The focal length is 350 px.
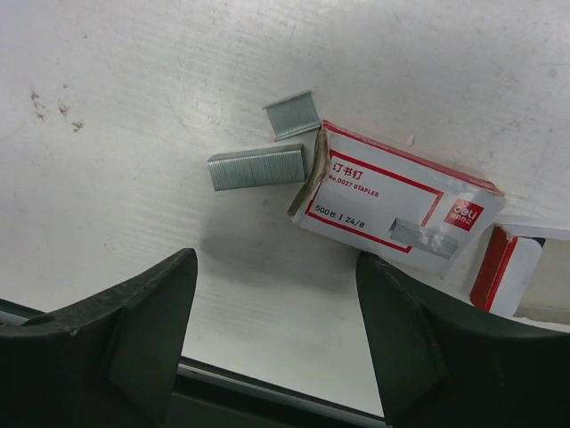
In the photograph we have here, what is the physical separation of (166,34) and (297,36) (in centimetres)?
4.5

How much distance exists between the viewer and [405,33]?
0.362ft

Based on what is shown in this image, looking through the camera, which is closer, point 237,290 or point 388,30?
point 388,30

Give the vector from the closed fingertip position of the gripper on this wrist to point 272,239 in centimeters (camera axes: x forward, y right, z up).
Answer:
(0.2, -0.1, 0.7)

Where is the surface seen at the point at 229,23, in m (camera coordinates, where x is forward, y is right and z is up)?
(0.116, -0.018, 0.063)

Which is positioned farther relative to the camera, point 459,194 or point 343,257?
point 343,257

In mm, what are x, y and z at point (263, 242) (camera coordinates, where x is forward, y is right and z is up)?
(153, -9, -13)

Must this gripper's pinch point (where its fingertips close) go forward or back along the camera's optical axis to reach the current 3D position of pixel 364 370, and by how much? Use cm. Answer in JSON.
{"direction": "forward", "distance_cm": 3.0}

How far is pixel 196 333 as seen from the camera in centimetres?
18.3

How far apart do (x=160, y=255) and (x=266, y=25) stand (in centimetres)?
10.8

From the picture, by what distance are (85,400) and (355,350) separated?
135 mm

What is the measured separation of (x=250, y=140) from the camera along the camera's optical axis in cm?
13.3

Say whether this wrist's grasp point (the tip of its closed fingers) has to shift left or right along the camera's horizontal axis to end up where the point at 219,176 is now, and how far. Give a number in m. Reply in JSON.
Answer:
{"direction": "left", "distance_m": 0.022}

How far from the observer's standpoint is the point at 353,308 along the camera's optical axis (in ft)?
0.533

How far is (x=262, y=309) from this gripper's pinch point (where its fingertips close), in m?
0.036

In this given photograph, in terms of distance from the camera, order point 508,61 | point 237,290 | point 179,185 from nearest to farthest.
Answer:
point 508,61, point 179,185, point 237,290

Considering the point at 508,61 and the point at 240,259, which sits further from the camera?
the point at 240,259

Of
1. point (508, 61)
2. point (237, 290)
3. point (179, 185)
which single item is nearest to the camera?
point (508, 61)

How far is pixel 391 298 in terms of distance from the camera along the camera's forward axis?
103mm

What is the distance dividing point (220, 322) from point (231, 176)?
0.268 feet

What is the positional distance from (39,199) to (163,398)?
0.358ft

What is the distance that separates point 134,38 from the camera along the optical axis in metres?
0.122

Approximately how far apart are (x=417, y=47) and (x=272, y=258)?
98 millimetres

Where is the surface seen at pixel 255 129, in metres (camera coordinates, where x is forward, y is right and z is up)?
(0.131, -0.010, 0.031)

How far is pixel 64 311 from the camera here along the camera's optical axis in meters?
0.081

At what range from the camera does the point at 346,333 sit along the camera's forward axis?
17.0 centimetres

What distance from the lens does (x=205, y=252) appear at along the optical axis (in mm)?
159
